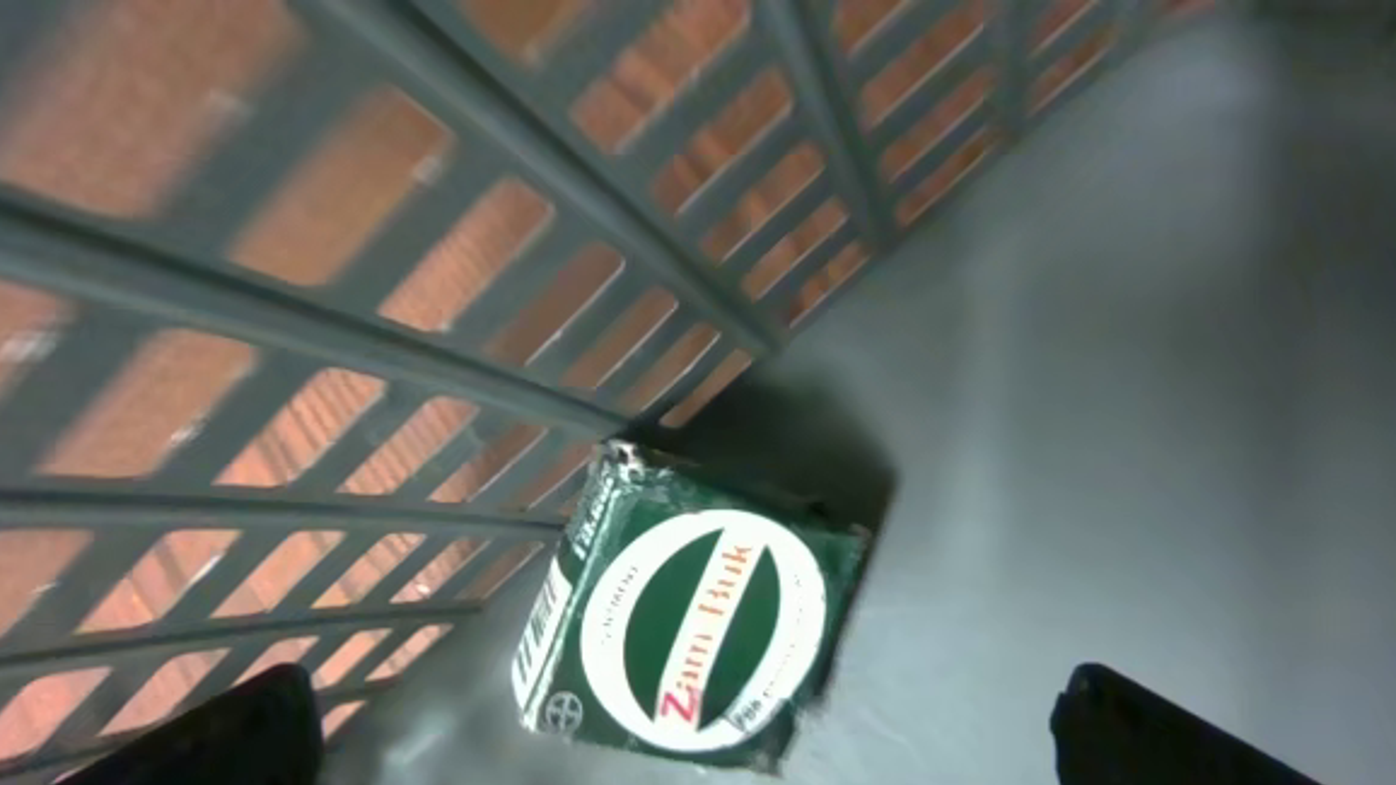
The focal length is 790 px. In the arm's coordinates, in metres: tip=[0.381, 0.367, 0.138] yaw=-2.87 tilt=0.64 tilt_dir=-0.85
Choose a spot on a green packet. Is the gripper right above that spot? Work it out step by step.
Green packet: at (677, 648)
Where the gripper would land: (790, 627)
Gap right in the image ~ -0.022 m
Gap up in the image ~ -0.003 m
Image right, in the arm's axes = (cos(yaw), sin(yaw)) = (cos(-2.87), sin(-2.87)) = (-0.963, -0.268)
Image up, in the arm's axes = (-sin(yaw), cos(yaw)) = (0.268, -0.963)
Move = gap right * image right + gap up * image up = -0.022 * (-0.963, -0.268) + (-0.003) * (0.268, -0.963) = (0.020, 0.009) m
Goal = tip + move = (0.381, 0.367) + (0.020, 0.009) = (0.401, 0.376) m
Distance to move = sqrt(0.020**2 + 0.009**2) = 0.022 m
Lined up (within 0.02 m)? 0.022 >= 0.02, so no
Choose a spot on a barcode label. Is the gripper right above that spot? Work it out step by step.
Barcode label: at (547, 614)
Where the gripper would land: (790, 627)
Gap right in the image ~ -0.049 m
Gap up in the image ~ 0.003 m
Image right, in the arm's axes = (cos(yaw), sin(yaw)) = (cos(-2.87), sin(-2.87)) = (-0.963, -0.268)
Image up, in the arm's axes = (-sin(yaw), cos(yaw)) = (0.268, -0.963)
Move = gap right * image right + gap up * image up = -0.049 * (-0.963, -0.268) + 0.003 * (0.268, -0.963) = (0.048, 0.010) m
Goal = tip + move = (0.381, 0.367) + (0.048, 0.010) = (0.429, 0.377) m
Distance to move = sqrt(0.048**2 + 0.010**2) = 0.049 m
Lined up (within 0.02 m)? 0.049 >= 0.02, so no
